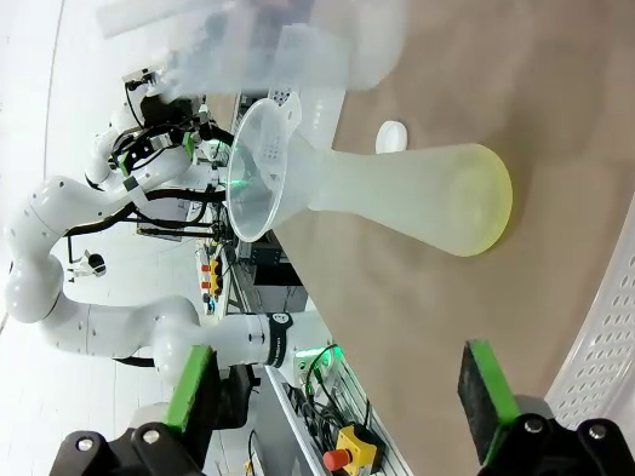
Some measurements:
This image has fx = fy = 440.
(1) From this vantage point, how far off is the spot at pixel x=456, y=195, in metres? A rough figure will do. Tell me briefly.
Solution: It's 0.3 m away.
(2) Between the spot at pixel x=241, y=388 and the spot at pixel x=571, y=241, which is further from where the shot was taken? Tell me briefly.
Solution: Probably the spot at pixel x=241, y=388.
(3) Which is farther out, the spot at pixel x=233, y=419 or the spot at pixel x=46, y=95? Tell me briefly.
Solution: It's the spot at pixel x=46, y=95.
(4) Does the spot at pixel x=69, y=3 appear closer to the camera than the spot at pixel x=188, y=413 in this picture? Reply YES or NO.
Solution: NO
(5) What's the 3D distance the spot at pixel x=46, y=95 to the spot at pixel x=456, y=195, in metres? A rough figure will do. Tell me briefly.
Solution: It's about 4.3 m.
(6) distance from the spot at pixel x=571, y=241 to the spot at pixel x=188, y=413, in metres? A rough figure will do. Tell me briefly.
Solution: Straight line: 0.3 m.
